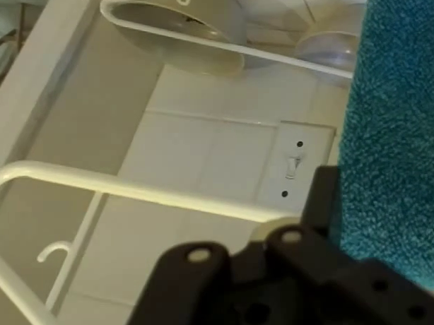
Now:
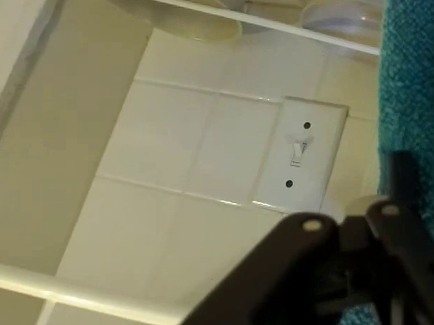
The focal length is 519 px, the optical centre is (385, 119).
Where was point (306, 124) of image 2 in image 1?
[299, 143]
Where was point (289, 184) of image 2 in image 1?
[284, 194]
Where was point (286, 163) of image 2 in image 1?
[282, 176]
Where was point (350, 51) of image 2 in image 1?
[336, 78]
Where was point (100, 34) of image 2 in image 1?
[114, 73]
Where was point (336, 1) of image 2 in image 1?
[325, 34]
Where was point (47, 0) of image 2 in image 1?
[68, 45]
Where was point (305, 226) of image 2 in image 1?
on the gripper
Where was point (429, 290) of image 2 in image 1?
on the gripper
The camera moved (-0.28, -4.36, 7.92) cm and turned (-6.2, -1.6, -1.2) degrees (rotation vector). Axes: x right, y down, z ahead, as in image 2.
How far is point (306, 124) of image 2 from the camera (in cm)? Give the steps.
Match in image 1: (299, 143)
Lens distortion: small
Without the rotation = (299, 143) rotated by (6.2, 1.6, 1.2) degrees = (314, 85)
Shift in y = 85 - 124 = -39 px
Pixels from centre = 85 - 119 = -34 px
Depth = (focal length · move down - pixels from centre · move ahead) / shift = (519 · (-4.36) - (-34) · 7.92) / (-39) = (-2262.84 - (-269.28)) / (-39) = -1993.56 / (-39) = 51.1 cm
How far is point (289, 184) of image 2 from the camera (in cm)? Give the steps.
Match in image 1: (284, 194)
Lens distortion: small
Without the rotation = (284, 194) rotated by (6.2, 1.6, 1.2) degrees = (299, 135)
Shift in y = 135 - 184 = -49 px
Pixels from centre = 135 - 119 = 16 px
Depth = (focal length · move down - pixels from centre · move ahead) / shift = (519 · (-4.36) - 16 · 7.92) / (-49) = (-2262.84 - 126.72) / (-49) = -2389.56 / (-49) = 48.8 cm
